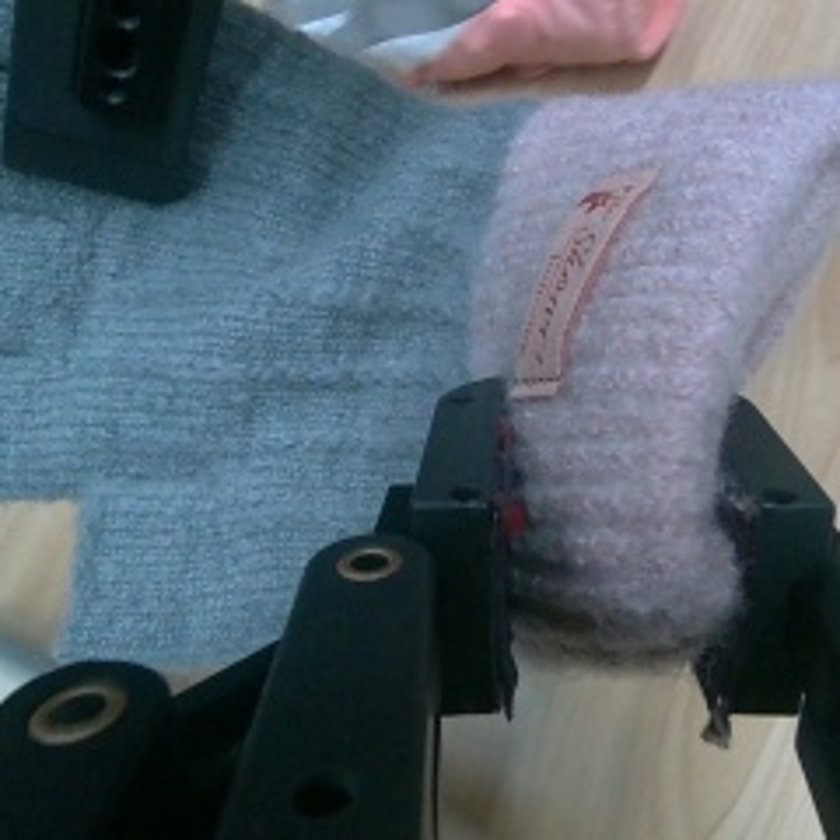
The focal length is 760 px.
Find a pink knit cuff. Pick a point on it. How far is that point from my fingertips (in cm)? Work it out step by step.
Where the fingertips would meet: pixel (583, 471), depth ≈ 11.4 cm
Pink knit cuff: pixel (750, 148), depth ≈ 10.0 cm
Ahead = object depth − fingertip depth = 10.0 − 11.4 = -1.4 cm
Right of the fingertips ≈ 2.1 cm
Down from the fingertips ≈ -4.3 cm
Distance = √(ahead² + right² + down²) = √((-1.4)² + 2.1² + (-4.3)²) = 5.0 cm
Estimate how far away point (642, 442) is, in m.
0.088
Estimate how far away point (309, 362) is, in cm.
12.5
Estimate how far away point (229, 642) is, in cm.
11.2
